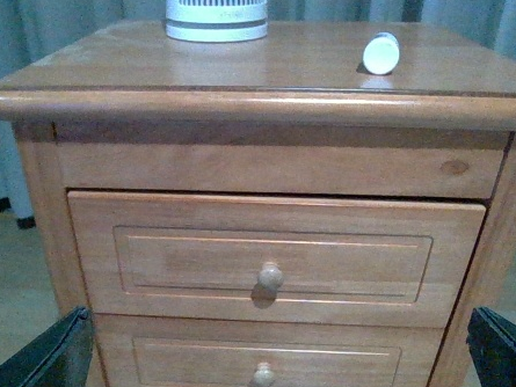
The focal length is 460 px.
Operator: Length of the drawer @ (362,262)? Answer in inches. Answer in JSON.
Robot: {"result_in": 14.7}
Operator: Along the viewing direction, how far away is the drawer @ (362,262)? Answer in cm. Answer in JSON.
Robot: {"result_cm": 44.1}
